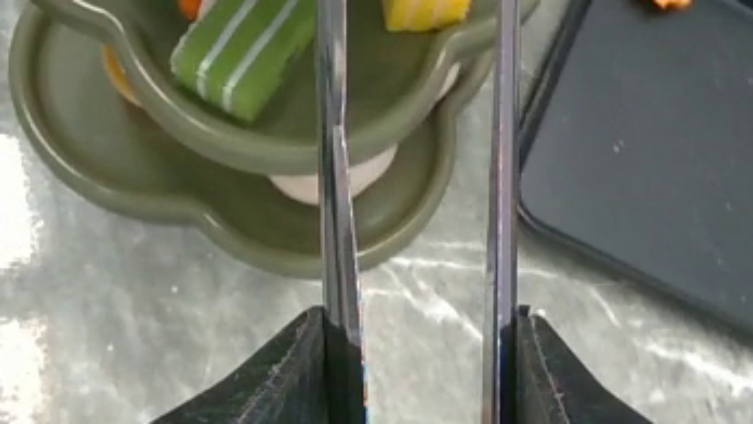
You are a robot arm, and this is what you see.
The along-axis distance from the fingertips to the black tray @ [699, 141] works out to 32 cm.
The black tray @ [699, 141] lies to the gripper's right.
